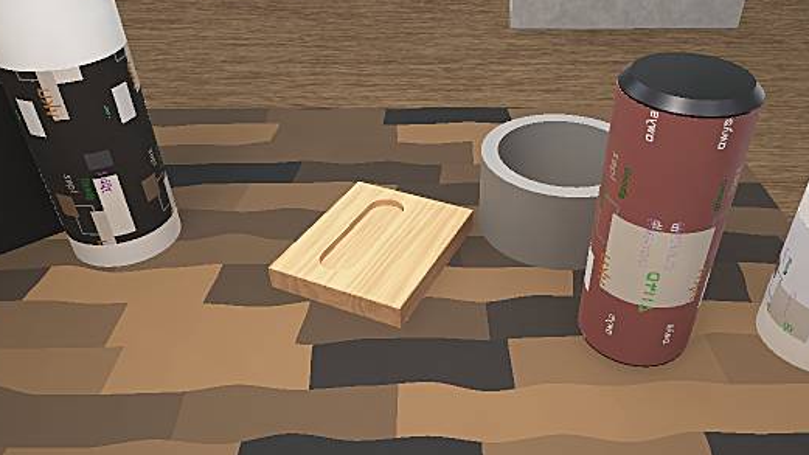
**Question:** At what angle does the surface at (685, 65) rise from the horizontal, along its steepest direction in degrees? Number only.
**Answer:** 0

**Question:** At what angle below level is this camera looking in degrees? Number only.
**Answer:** 36

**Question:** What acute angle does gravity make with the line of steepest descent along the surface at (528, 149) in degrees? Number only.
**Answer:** 0

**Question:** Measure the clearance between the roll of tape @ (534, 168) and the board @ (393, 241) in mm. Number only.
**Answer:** 5

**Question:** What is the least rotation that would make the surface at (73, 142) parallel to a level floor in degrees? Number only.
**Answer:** 90

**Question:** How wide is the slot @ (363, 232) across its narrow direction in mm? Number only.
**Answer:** 22

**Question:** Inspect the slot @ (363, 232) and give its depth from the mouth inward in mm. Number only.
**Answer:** 5

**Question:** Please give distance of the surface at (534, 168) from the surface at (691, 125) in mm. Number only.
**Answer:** 195

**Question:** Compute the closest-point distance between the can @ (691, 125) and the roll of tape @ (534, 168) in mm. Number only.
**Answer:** 25

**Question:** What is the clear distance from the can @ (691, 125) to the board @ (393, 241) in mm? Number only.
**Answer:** 79

